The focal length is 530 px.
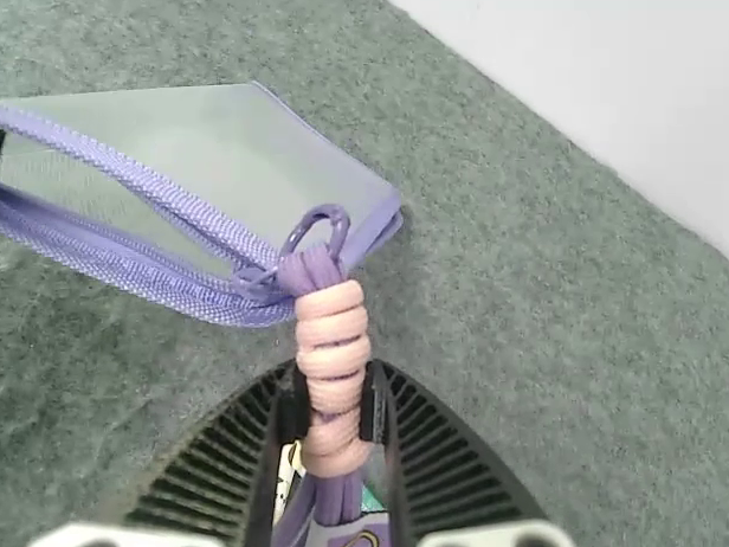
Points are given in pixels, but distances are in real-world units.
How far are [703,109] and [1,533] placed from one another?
469 millimetres

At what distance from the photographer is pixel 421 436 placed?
101 millimetres

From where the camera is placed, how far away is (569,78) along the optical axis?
410 millimetres

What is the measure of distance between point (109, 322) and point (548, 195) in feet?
1.007

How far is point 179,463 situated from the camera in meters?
0.091

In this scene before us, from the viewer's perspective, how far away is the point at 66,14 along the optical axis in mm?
346

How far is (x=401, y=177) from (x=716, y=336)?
0.256 m

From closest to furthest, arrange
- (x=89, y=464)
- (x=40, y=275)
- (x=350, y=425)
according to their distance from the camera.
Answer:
(x=350, y=425) → (x=89, y=464) → (x=40, y=275)

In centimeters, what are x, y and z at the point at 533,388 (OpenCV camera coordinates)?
(10.1, 6.9, 31.9)

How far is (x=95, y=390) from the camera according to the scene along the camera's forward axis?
0.826 feet

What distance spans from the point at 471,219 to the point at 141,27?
0.835 feet

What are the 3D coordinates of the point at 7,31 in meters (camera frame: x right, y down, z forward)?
(-0.217, -0.147, 0.327)

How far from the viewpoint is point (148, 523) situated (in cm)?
7.9

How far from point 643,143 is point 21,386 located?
1.421 ft

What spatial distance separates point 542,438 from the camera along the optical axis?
0.306 m

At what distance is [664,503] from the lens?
1.014 feet

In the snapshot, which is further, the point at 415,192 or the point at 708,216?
the point at 708,216

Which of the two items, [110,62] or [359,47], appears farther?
[359,47]

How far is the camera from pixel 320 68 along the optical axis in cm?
39.0

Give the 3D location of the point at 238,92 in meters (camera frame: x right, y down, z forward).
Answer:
(-0.081, -0.116, 0.345)

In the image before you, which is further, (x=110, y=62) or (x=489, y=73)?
(x=489, y=73)

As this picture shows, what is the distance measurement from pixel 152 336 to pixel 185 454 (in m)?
0.192

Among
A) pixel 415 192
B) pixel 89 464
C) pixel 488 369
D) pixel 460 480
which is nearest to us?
pixel 460 480
